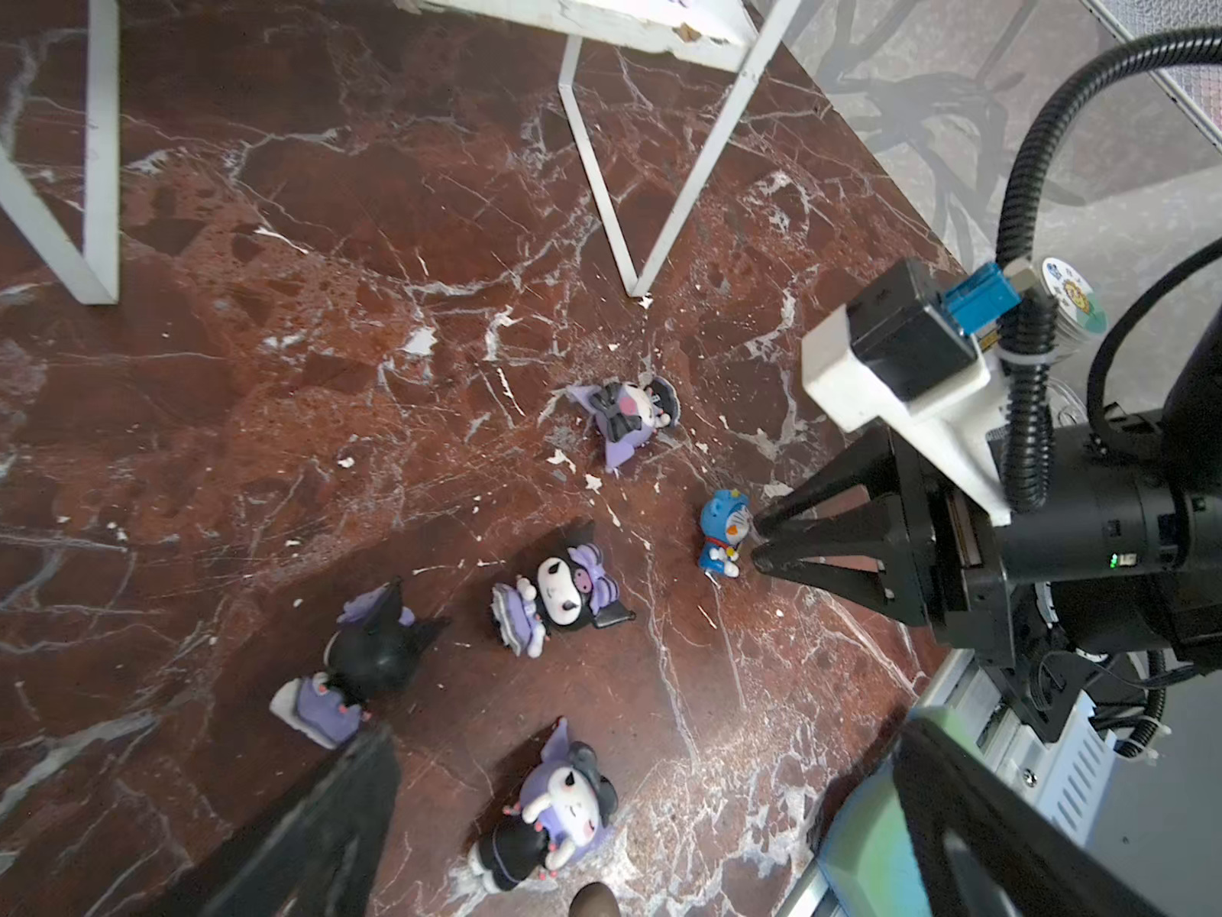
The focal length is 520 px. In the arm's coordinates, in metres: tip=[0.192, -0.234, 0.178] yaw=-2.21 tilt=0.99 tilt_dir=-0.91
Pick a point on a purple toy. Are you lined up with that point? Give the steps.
Purple toy: at (550, 809)
Spot straight below the gripper: (499, 747)
Offset right in the picture ≈ 0.017 m
Offset up in the picture ≈ -0.021 m
Picture right, in the arm's axes = (cos(yaw), sin(yaw)) = (cos(-2.21), sin(-2.21)) = (-0.597, -0.803)
Picture up, in the arm's axes = (-sin(yaw), cos(yaw)) = (0.803, -0.597)
Move = offset right × picture right + offset up × picture up = 0.017 × (-0.597, -0.803) + (-0.021) × (0.803, -0.597) = (-0.027, -0.001) m
New position = tip + move = (0.192, -0.234) + (-0.027, -0.001) = (0.165, -0.235) m
Length of the move = √((-0.027)² + (-0.001)²) = 0.027 m
Lined up (within 0.02 m)? 0.027 ≥ 0.02, so no
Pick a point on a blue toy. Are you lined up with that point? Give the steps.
Blue toy: at (722, 528)
Spot straight below the gripper: (499, 747)
Offset right in the picture ≈ 0.116 m
Offset up in the picture ≈ 0.107 m
Picture right, in the arm's axes = (cos(yaw), sin(yaw)) = (cos(-2.21), sin(-2.21)) = (-0.597, -0.803)
Picture up, in the arm's axes = (-sin(yaw), cos(yaw)) = (0.803, -0.597)
Move = offset right × picture right + offset up × picture up = 0.116 × (-0.597, -0.803) + 0.107 × (0.803, -0.597) = (0.017, -0.157) m
New position = tip + move = (0.192, -0.234) + (0.017, -0.157) = (0.209, -0.391) m
Length of the move = √(0.017² + (-0.157)²) = 0.158 m
Lined up (within 0.02 m)? 0.158 ≥ 0.02, so no
